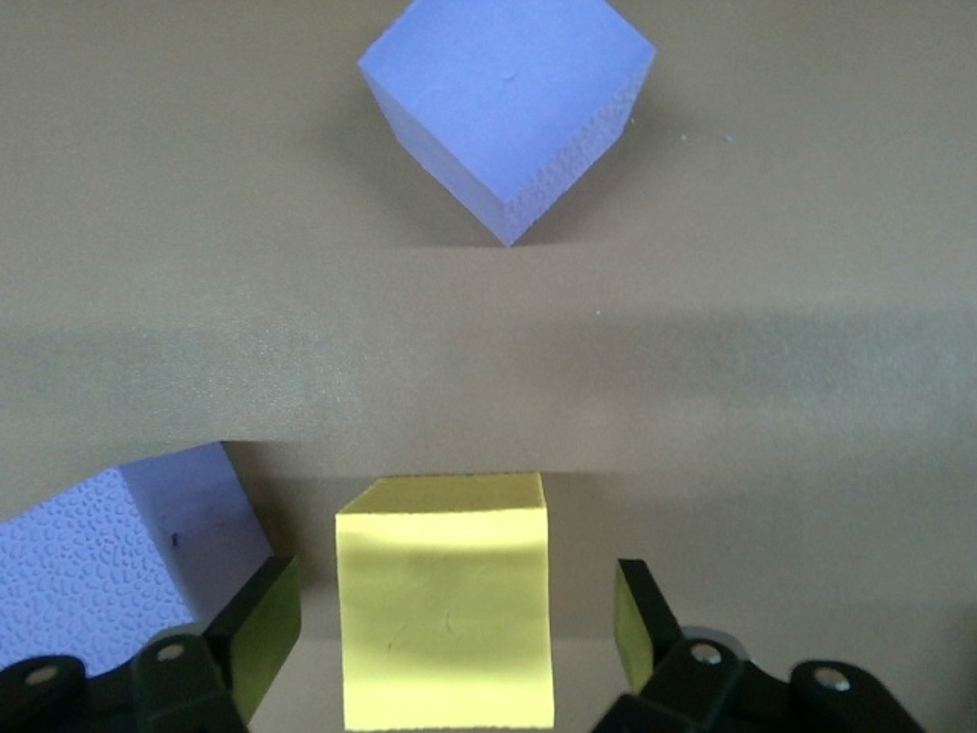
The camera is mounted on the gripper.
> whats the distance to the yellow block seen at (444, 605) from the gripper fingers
roughly 0.4 cm
